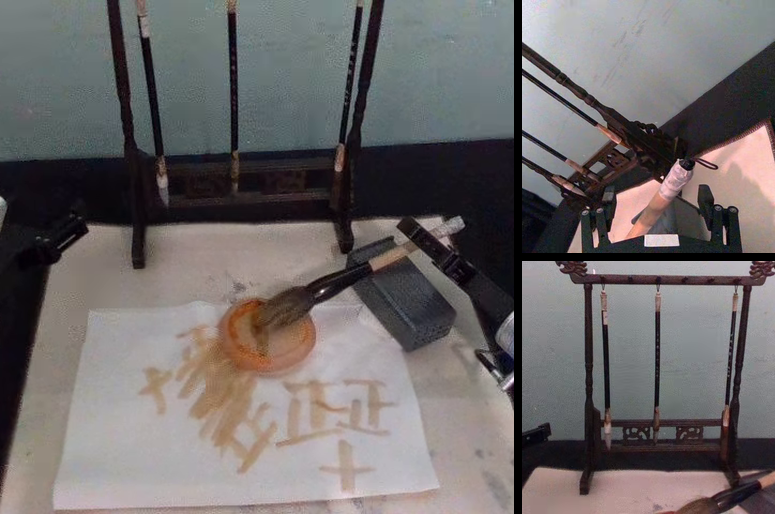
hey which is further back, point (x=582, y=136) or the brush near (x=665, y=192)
That's point (x=582, y=136).

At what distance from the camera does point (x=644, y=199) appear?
The depth is 33.7 centimeters.

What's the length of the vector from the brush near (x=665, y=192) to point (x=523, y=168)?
I get 85.6 centimeters.

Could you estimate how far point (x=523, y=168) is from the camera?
Roughly 82.3 centimeters.

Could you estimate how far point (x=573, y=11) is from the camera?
Point (x=573, y=11) sits about 35.1 centimeters away.

